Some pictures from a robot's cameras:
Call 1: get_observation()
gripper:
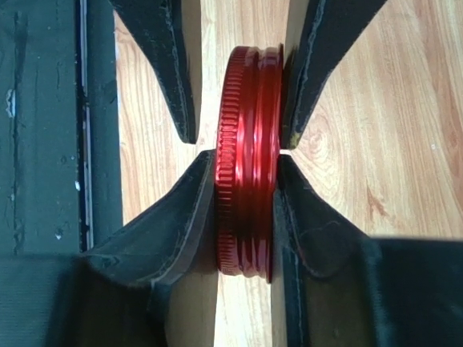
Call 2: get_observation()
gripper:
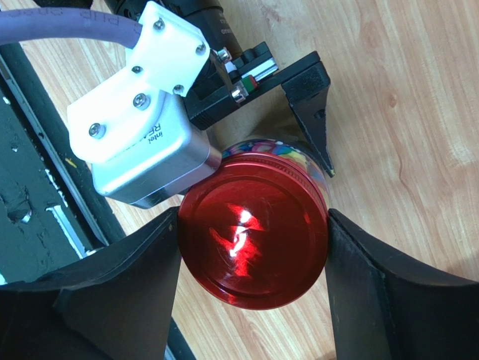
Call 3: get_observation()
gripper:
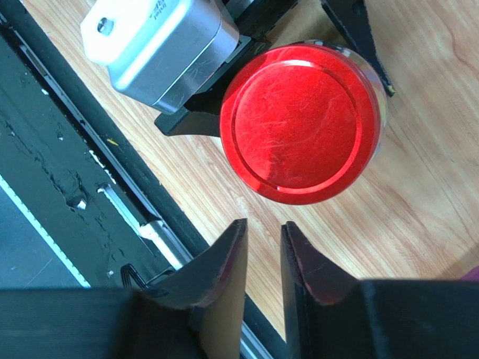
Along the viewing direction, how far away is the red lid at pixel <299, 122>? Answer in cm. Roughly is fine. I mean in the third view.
13
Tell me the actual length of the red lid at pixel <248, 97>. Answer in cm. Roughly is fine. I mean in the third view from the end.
6
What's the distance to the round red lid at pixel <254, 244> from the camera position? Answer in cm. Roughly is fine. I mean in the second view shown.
13
